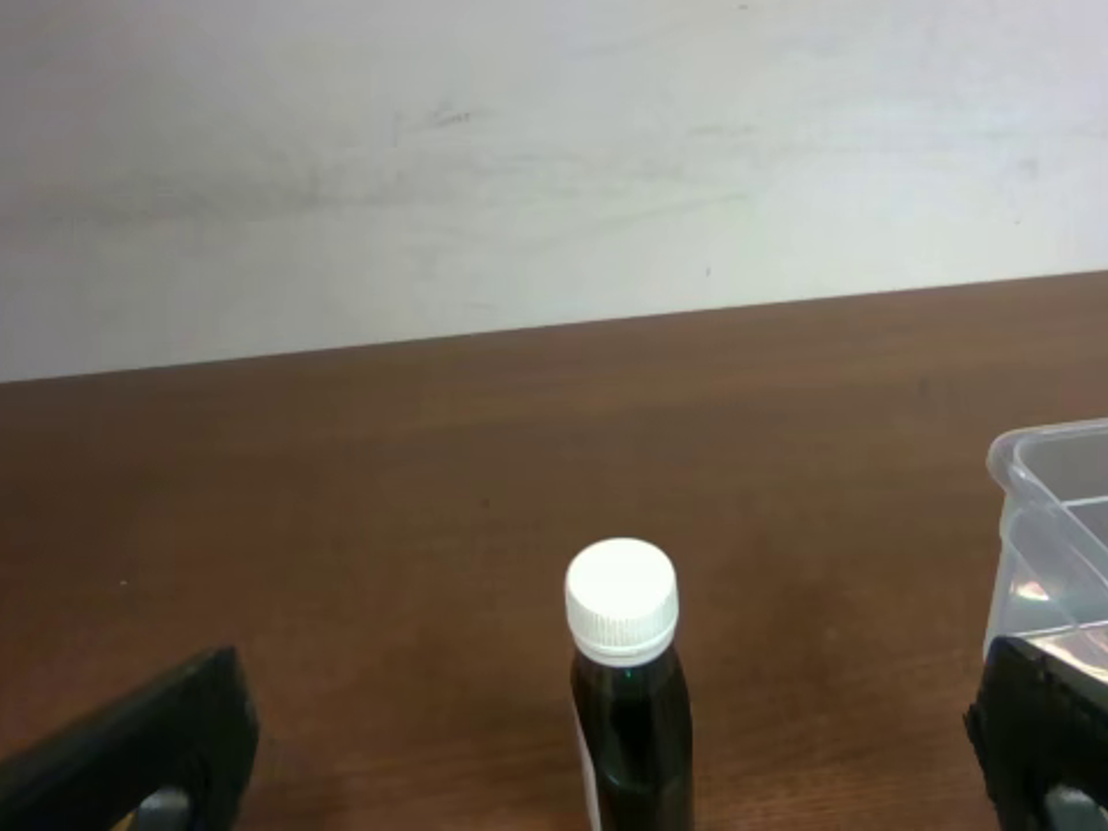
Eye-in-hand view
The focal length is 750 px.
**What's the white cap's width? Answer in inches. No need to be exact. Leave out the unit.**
1

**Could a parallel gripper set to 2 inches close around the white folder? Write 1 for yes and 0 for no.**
not in this picture

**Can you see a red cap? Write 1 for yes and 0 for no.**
0

